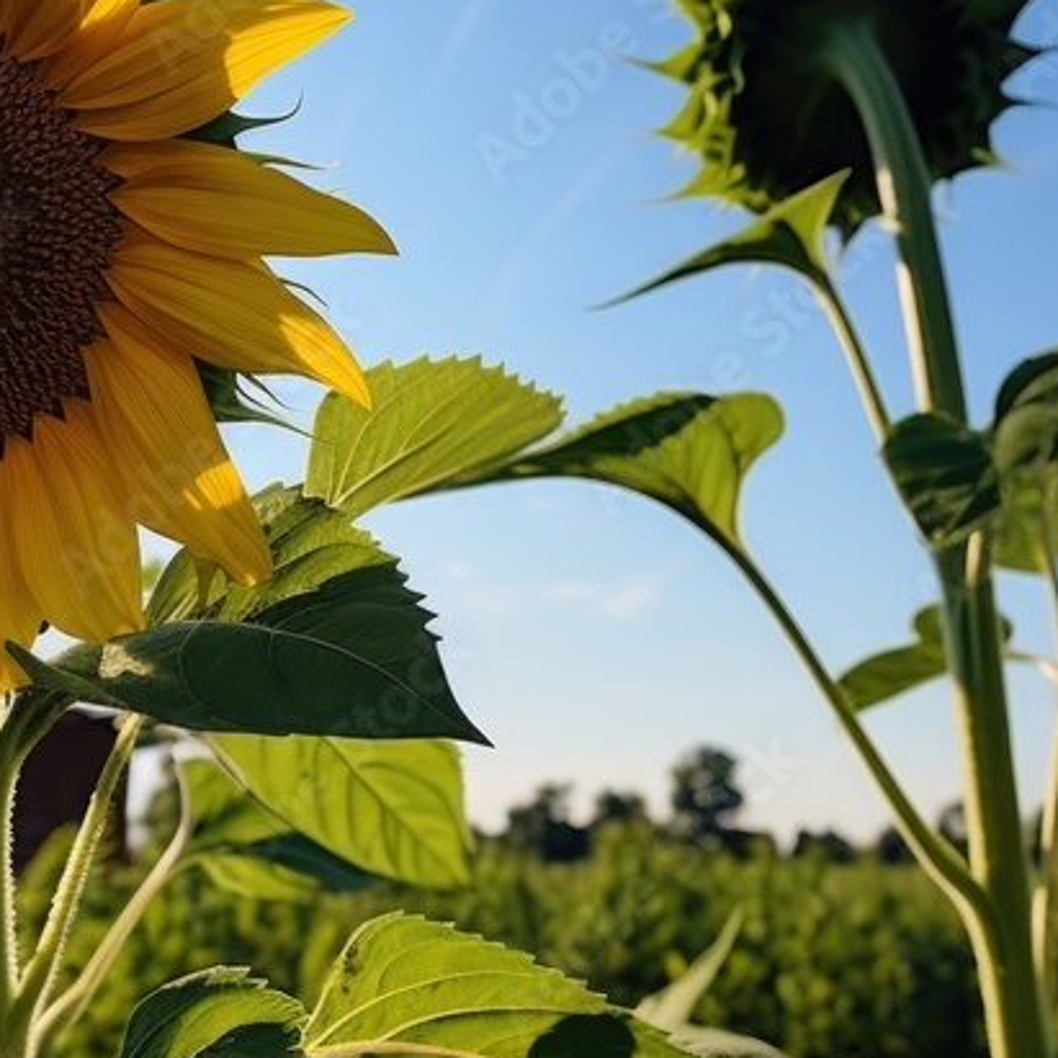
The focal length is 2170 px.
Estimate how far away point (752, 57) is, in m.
0.82
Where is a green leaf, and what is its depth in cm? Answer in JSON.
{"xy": [562, 1030], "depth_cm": 48.2}
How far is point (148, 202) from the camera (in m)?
0.53
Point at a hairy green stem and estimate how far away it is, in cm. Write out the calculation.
Position in the image: (866, 745)
Edge pixels: (704, 529), (971, 909)
Apparent size = √((971 − 704)² + (909 − 529)²) = 464 px
Actual size ≈ 12.7 cm
Depth = focal length × actual size ÷ apparent size = 2170 × 12.7 ÷ 464 = 59.4 cm
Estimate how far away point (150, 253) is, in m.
0.53
